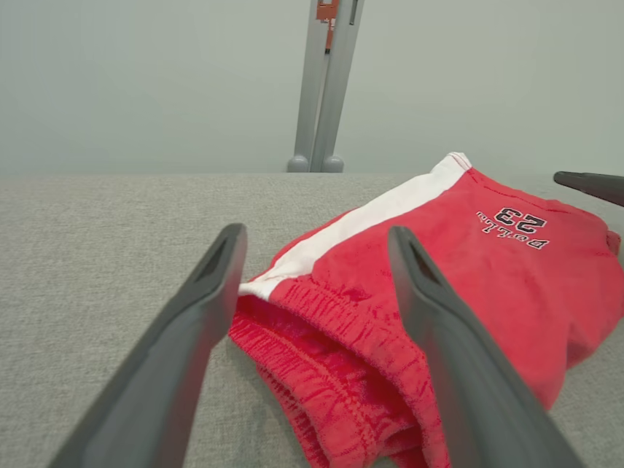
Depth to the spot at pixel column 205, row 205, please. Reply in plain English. In camera coordinates, the spot at pixel column 205, row 205 has a depth of 0.283 meters.
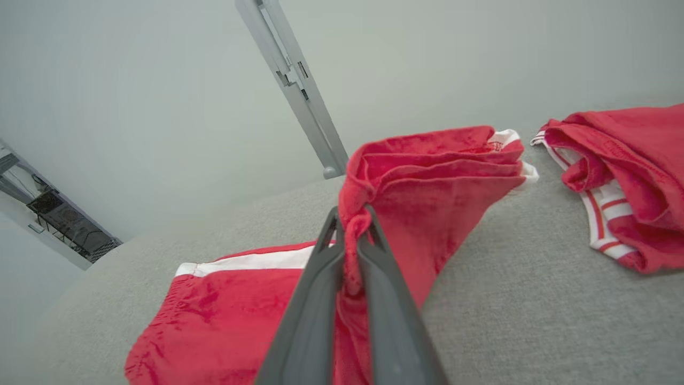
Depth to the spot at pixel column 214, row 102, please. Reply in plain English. In camera coordinates, the spot at pixel column 214, row 102 has a depth of 0.645 meters.
